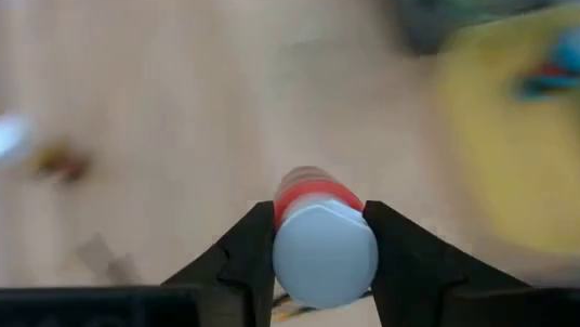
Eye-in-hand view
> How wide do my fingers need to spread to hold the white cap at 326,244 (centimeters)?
2.8 centimeters
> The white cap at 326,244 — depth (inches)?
3.6 inches
